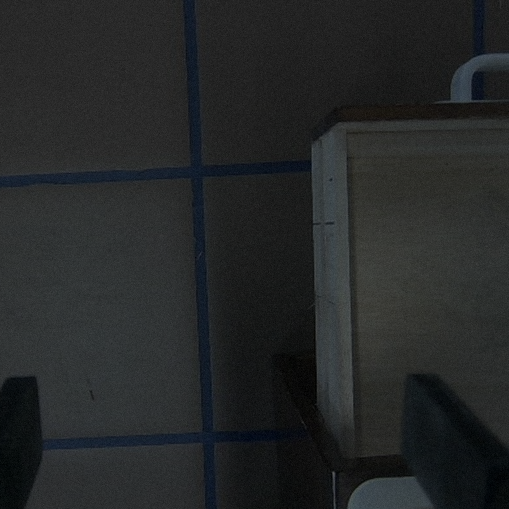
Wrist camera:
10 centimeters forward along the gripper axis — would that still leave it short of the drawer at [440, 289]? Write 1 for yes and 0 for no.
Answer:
1
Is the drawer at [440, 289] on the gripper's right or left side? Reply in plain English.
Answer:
Compared with the jaws, the drawer at [440, 289] is off to the right.
